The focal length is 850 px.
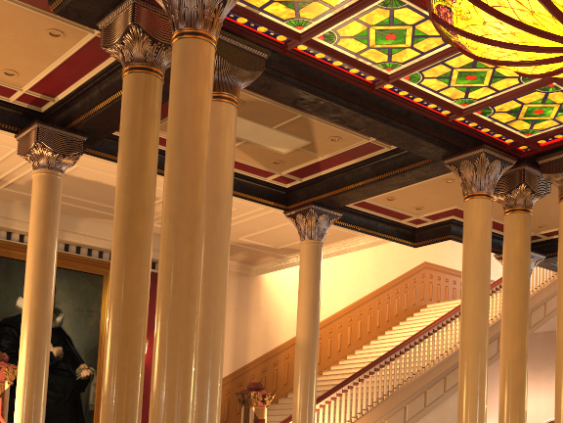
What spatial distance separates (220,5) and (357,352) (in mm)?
13912

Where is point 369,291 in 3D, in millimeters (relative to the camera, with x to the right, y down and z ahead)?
(2201, 1946, 20998)

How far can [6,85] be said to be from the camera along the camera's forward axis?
10.3m

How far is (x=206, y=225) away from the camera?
8.04 m

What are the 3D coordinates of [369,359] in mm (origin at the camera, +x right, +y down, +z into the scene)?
(2054, 3327, 19088)

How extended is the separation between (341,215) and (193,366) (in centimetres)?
707

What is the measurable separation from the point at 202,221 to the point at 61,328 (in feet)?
30.7

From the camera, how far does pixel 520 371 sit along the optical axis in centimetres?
1060

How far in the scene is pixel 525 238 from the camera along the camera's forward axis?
1112 centimetres

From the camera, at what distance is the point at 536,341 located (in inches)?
869

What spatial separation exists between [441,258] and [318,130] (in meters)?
12.5

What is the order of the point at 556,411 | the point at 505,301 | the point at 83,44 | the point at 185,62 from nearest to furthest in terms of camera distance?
the point at 185,62
the point at 83,44
the point at 556,411
the point at 505,301

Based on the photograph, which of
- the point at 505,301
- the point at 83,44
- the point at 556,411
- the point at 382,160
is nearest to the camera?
the point at 83,44

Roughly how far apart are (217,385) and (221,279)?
0.98 metres

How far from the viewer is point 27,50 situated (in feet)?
31.4

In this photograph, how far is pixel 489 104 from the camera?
10.2m

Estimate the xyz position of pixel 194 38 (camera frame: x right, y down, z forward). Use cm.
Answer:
(-71, -134, 727)

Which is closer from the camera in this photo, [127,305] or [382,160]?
[127,305]

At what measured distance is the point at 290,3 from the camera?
27.6 feet

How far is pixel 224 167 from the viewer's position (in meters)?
8.22

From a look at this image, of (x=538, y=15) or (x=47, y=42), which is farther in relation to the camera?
(x=47, y=42)

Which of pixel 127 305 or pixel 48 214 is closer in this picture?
pixel 127 305

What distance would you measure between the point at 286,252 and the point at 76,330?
4.52 meters
